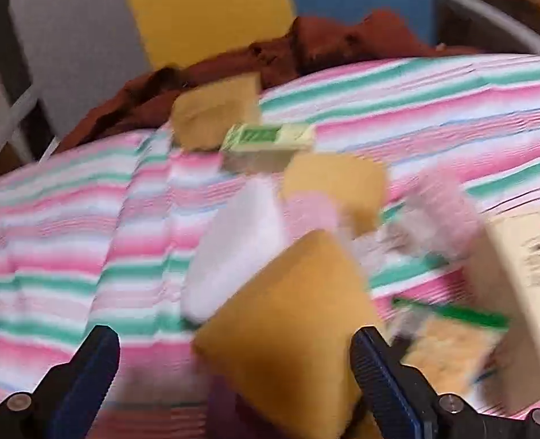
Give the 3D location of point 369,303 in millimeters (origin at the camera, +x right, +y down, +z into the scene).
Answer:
(40, 33, 134)

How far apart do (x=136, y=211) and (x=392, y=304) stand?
21.7 cm

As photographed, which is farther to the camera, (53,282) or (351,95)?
(351,95)

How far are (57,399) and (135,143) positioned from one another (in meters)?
0.362

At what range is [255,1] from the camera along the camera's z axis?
720 mm

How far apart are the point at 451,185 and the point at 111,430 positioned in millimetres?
257

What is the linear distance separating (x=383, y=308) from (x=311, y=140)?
13.8cm

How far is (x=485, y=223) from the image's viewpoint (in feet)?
0.532

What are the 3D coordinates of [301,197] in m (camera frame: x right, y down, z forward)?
(0.018, -0.013, 0.201)

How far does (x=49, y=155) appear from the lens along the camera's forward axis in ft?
2.969

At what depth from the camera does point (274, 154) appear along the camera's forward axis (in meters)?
0.269

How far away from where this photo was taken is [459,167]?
259mm

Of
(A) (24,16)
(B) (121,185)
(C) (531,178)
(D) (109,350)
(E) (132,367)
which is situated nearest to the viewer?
(D) (109,350)

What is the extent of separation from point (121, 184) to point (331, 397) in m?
0.301

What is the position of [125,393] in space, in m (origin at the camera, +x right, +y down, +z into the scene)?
(-0.082, 0.101, 0.175)

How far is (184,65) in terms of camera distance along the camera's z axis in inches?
31.93

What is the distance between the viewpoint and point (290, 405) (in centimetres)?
10.5

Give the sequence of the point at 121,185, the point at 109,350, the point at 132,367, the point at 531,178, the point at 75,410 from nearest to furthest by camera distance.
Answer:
the point at 75,410, the point at 109,350, the point at 132,367, the point at 531,178, the point at 121,185

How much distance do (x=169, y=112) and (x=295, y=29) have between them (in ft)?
1.004

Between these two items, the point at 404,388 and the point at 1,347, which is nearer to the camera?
the point at 404,388

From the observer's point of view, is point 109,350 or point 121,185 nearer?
point 109,350

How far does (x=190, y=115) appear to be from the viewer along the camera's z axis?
29.3cm

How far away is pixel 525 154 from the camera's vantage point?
255 millimetres
